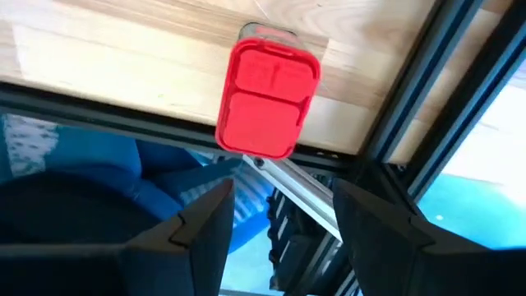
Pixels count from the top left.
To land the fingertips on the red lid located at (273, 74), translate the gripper 5 millimeters to the left, 42 millimeters up and 46 millimeters forward.
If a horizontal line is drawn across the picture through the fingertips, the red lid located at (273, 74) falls above it.
